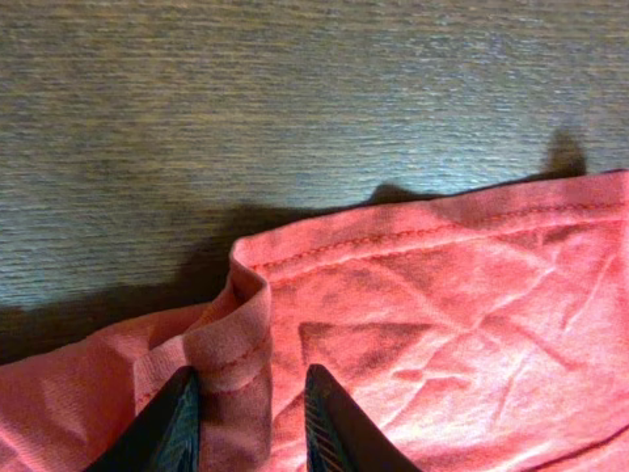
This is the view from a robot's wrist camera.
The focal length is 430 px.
In this image, the orange-red fabric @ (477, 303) sits on the gripper's right.
The camera sees the orange-red fabric at a depth of 12.8 centimetres.
